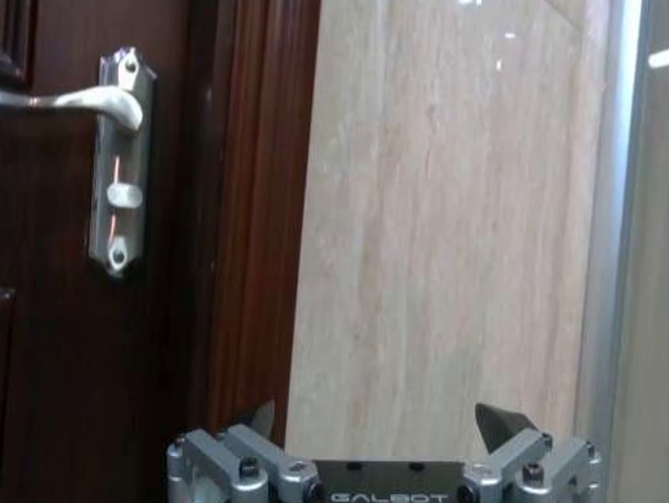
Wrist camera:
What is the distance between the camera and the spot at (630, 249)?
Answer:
0.621 meters
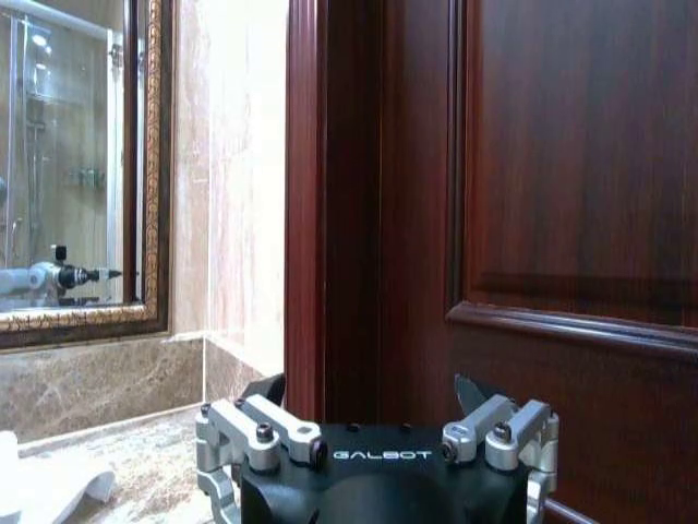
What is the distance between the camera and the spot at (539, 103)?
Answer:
0.354 meters
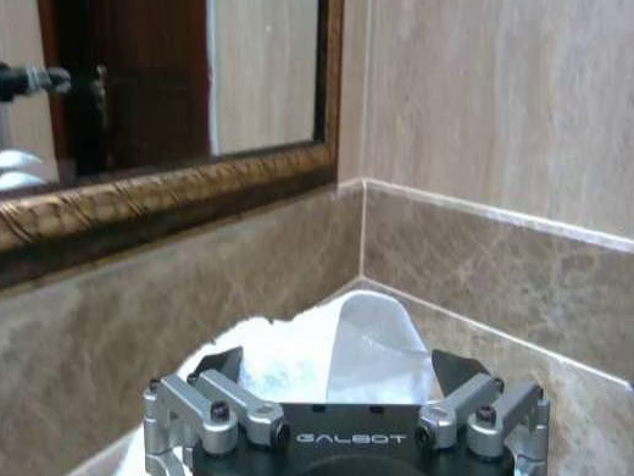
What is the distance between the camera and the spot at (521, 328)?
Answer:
0.508 meters
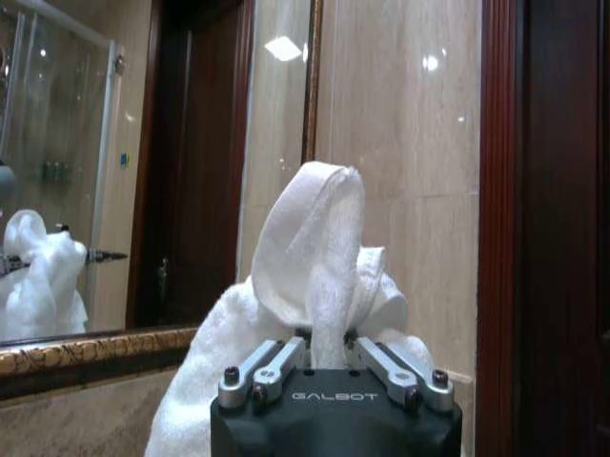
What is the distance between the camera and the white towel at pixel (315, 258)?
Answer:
0.184 meters
